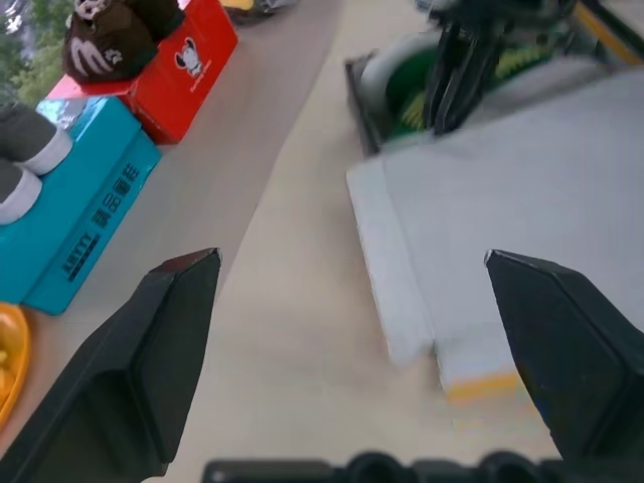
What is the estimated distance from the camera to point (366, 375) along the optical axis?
0.218 m

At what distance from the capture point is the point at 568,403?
0.072 meters

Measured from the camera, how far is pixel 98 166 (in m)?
0.365

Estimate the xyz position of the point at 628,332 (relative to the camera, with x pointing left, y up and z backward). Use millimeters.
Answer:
(-49, -15, -63)

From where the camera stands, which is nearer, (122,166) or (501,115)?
(501,115)

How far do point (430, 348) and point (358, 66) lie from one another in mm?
260

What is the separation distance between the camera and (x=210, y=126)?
0.420m

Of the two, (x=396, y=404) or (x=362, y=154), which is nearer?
(x=396, y=404)

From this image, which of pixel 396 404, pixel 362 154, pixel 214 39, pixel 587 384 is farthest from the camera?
pixel 214 39

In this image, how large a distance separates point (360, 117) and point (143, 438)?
0.292m

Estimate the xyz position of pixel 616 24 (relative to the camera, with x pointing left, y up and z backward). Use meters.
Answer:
(-0.200, 0.148, -0.267)

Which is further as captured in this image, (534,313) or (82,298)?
(82,298)

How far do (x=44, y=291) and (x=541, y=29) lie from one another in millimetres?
420

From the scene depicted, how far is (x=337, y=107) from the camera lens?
1.166ft

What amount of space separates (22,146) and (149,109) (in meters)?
0.119

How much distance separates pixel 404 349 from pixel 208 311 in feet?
0.462

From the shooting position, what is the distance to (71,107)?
38.9cm

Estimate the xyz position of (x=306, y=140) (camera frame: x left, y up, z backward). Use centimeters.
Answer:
(1.3, 8.9, -34.8)

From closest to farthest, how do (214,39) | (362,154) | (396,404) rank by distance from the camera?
(396,404) → (362,154) → (214,39)

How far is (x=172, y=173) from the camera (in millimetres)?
404

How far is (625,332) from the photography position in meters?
0.063

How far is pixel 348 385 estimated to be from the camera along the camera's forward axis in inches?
8.66

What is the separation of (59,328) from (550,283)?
0.393 m
